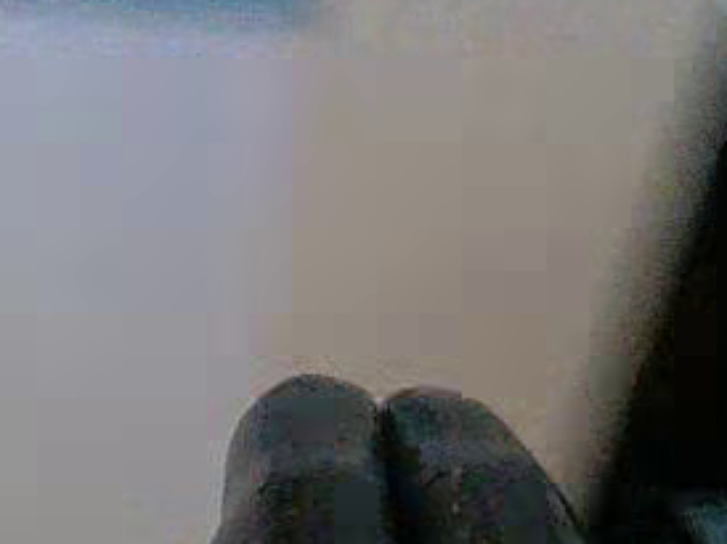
1. Distance of the spot at pixel (261, 30) relative to the spot at pixel (521, 218) in cm? Leave out the unit.
8.2
2. What's the length of the vector from the spot at pixel (465, 139) to the spot at pixel (518, 327) in cm? Leave out the unit.
5.9
3. How far does the spot at pixel (518, 327) lie from the point of view of this shot in cm? Leave out the unit.
30.2
4. How far back from the lens is the spot at pixel (521, 218) in cm? Leave out the unit.
28.4
5. how far between the spot at pixel (433, 354) and the spot at pixel (75, 232)
Measure in cm. Leave out the unit.
10.6
6. What depth would a depth sensor at the camera report for the spot at pixel (75, 232) in cm? Leave out the unit.
29.7
7. From where this photo was taken, how far away is the spot at pixel (465, 139) in cm? Leave out the unit.
27.3
8. Work out how far the spot at pixel (630, 277) is from the camera's viewpoint. Measure in cm. Leave out the unit.
29.4
